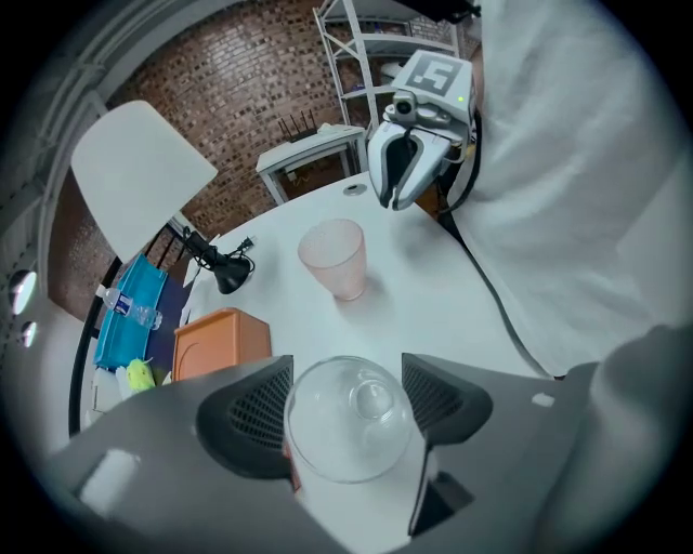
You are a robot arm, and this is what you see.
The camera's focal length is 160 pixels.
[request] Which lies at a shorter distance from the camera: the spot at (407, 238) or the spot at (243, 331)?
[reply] The spot at (243, 331)
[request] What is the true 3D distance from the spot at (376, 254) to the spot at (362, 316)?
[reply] 11.3 cm
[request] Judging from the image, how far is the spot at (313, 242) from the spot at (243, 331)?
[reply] 14.8 cm
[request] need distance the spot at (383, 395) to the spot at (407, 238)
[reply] 25.1 cm
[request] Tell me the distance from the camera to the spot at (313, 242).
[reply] 20.3 cm
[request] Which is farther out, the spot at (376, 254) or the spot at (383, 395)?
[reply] The spot at (376, 254)
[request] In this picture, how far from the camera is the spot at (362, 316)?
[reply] 22.7 cm
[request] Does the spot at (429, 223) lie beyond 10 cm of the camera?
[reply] Yes
